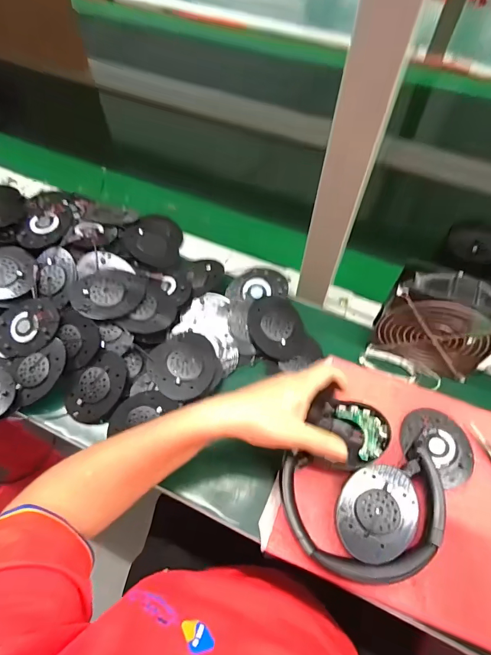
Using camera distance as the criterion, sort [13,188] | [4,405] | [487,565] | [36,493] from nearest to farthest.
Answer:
1. [36,493]
2. [487,565]
3. [4,405]
4. [13,188]

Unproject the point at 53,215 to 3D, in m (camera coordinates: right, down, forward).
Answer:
(-0.259, -0.147, 0.517)

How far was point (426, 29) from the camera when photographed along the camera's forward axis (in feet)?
2.823

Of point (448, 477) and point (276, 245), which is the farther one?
point (276, 245)

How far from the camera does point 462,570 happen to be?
0.351 m

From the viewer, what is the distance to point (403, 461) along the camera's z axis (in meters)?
0.384

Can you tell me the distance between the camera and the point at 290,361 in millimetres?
463

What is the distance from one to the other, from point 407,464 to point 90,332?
1.253 feet

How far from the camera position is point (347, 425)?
40.2 centimetres

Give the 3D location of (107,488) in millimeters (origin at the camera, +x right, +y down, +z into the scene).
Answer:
(-128, 150, 329)

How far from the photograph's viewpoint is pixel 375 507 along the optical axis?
340 mm

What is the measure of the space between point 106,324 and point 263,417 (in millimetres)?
232

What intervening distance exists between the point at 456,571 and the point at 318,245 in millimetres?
365

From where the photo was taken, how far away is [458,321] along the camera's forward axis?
389 millimetres

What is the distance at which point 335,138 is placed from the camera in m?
0.348

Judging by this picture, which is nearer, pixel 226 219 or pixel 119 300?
pixel 119 300

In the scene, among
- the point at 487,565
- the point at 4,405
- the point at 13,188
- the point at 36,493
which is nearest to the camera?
the point at 36,493

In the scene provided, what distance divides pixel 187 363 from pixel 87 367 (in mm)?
117

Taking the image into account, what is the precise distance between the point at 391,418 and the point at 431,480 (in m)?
0.079

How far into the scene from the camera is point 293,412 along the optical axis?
33.8cm

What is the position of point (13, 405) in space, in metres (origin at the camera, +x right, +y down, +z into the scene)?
(-0.263, 0.090, 0.409)

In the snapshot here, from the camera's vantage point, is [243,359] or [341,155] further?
[243,359]

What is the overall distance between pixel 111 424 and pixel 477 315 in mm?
393
